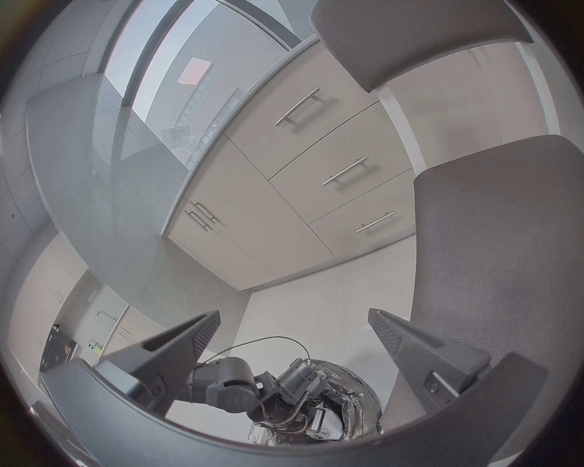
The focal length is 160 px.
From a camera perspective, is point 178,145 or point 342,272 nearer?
point 342,272

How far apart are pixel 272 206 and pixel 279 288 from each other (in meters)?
0.63

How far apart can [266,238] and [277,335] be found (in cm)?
51.0

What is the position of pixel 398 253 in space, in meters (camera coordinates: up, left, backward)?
(-0.085, -0.466, -0.602)

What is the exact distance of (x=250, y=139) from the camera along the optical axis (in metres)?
0.43

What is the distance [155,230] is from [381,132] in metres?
1.21

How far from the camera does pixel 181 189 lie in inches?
23.16

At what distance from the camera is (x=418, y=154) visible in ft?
0.69

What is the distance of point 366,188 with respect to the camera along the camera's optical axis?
467 millimetres

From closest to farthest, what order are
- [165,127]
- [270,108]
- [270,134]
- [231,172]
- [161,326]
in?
1. [270,108]
2. [270,134]
3. [231,172]
4. [161,326]
5. [165,127]

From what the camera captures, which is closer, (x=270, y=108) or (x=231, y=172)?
(x=270, y=108)

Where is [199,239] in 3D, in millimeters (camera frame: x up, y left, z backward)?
(-31, 514, -802)

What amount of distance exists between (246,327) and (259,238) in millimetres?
652

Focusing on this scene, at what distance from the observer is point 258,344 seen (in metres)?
0.76

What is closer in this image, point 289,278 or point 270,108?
point 270,108

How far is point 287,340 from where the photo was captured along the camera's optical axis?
667mm

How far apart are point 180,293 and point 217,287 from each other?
25.7cm

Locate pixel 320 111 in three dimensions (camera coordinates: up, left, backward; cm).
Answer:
(32.7, -7.8, -35.0)

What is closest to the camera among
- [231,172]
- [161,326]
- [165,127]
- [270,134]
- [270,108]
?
[270,108]

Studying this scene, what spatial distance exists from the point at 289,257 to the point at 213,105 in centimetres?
104.3

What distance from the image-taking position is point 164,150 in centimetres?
99.4

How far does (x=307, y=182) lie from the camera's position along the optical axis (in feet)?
1.63

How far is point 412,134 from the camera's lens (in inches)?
7.84
